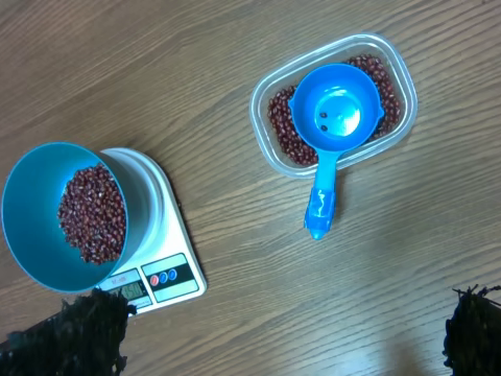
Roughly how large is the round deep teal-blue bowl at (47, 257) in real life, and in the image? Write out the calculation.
Actual size ≈ 16.2 cm
Edge pixels: (18, 160), (117, 267)
Apparent size = √((117 − 18)² + (267 − 160)²) = 146 px
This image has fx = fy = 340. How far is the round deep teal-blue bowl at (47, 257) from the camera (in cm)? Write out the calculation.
Depth = focal length × actual size ÷ apparent size = 340 × 16.2 ÷ 146 = 37.7 cm
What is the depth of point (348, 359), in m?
0.418
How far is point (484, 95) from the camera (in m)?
0.370
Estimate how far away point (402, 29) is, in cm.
38.4
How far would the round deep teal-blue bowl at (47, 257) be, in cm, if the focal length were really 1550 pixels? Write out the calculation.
Depth = focal length × actual size ÷ apparent size = 1550 × 16.2 ÷ 146 = 172.0 cm
